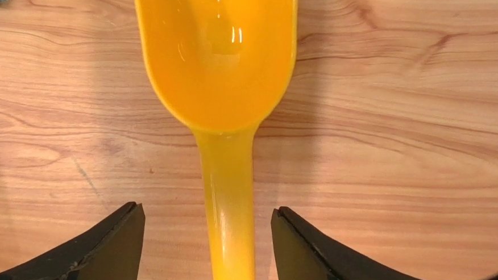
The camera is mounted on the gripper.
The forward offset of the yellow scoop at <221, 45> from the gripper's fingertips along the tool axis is 6.0 cm.
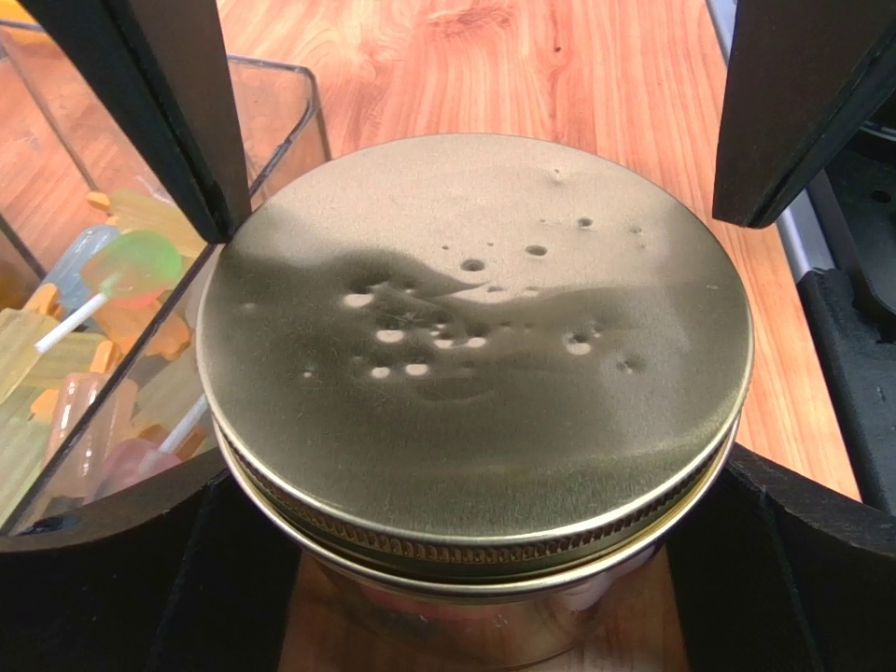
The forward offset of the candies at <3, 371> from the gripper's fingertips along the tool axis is 0.8 cm.
